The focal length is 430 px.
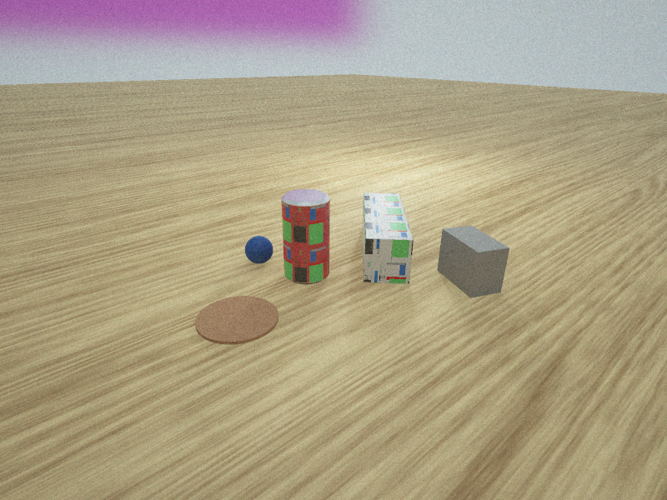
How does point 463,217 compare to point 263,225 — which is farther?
point 463,217

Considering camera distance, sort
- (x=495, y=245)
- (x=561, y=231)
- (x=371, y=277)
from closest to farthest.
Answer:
1. (x=495, y=245)
2. (x=371, y=277)
3. (x=561, y=231)

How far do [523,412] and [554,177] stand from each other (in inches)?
36.55

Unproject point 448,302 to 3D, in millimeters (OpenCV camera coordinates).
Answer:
(152, 69, 570)

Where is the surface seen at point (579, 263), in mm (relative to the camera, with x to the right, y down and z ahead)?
(387, 22, 680)

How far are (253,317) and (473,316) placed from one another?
0.27 metres

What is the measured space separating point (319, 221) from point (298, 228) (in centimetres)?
2.9

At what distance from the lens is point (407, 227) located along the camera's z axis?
24.54 inches

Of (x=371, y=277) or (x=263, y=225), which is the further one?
(x=263, y=225)

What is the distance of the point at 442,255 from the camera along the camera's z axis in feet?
2.08

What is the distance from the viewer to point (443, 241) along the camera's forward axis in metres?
0.63

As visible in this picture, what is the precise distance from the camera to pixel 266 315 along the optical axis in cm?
52.9

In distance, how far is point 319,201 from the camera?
1.849ft

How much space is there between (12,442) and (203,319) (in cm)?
20.8

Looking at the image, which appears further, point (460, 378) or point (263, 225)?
point (263, 225)

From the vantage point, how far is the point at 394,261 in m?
0.60

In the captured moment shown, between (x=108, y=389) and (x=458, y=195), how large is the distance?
2.676 ft

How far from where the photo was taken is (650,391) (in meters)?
0.42

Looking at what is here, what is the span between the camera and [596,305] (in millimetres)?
567

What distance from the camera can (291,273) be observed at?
1.982 feet

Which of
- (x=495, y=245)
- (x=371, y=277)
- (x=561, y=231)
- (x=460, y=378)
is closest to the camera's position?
(x=460, y=378)

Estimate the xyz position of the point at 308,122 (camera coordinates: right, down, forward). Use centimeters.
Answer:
(-11.5, -59.8, 201.3)

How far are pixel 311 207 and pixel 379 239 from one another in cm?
10.4
